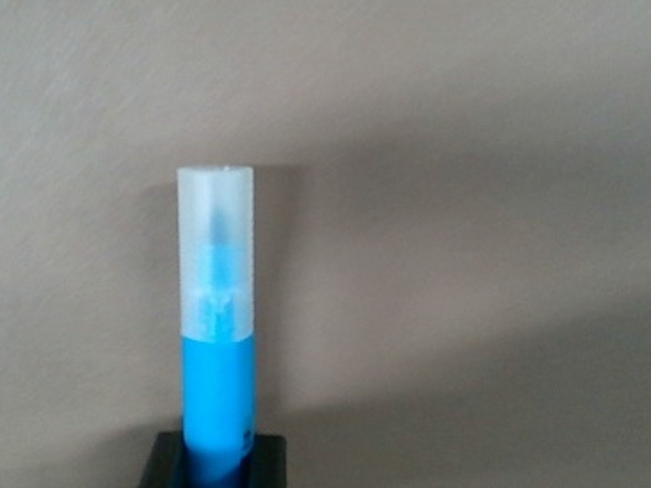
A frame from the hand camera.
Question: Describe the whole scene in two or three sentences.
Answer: A bright blue marker with a translucent cap points upward in the lower left part of the view, between two black gripper jaws. Behind it is a plain grey-brown surface with soft shadows falling across it. No other objects are visible.

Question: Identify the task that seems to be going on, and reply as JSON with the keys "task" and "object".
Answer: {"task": "grasping or holding a marker; the next step is unclear", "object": "blue marker"}

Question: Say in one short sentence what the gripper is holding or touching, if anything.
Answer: The gripper is holding a blue marker with a clear cap.

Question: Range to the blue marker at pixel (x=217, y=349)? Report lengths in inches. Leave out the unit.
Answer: 5.4

